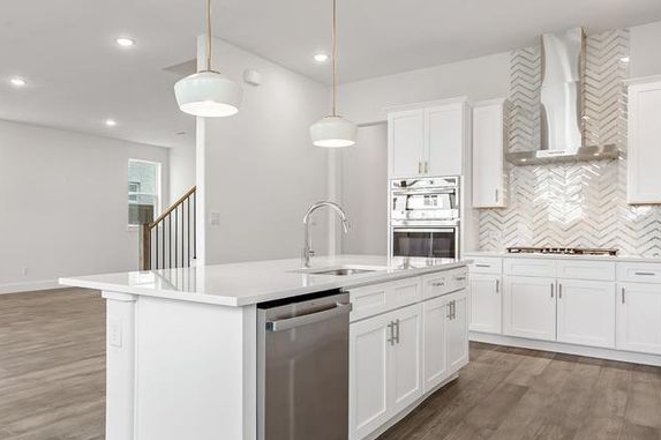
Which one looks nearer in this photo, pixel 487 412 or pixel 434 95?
pixel 487 412

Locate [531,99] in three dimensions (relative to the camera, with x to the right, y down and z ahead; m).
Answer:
(2.00, -1.20, 5.12)

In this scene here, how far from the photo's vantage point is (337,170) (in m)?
6.34

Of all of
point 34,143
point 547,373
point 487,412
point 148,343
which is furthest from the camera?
point 34,143

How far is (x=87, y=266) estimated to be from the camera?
898cm

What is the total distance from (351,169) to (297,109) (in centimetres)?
186

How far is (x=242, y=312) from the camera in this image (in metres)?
1.68

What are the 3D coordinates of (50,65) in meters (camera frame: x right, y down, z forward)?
(-3.09, -1.70, 5.24)

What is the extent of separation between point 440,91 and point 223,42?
2.45m

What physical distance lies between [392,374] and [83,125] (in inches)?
305

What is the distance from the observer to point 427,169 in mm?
5100

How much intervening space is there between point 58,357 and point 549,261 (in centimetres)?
438

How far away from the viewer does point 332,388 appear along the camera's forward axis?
6.85 feet

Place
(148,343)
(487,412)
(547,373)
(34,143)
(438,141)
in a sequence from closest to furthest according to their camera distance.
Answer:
(148,343) < (487,412) < (547,373) < (438,141) < (34,143)

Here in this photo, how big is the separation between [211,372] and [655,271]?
3778mm

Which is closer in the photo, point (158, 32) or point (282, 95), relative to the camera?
point (158, 32)

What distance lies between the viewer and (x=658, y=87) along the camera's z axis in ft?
13.9

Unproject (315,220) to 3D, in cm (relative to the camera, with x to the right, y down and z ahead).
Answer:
(-20, 0, 601)

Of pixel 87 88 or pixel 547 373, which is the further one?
pixel 87 88

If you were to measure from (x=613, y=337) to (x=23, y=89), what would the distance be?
7.08 metres

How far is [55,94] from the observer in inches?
251

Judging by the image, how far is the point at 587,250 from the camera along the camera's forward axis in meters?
4.65

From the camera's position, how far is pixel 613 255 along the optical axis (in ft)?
14.2
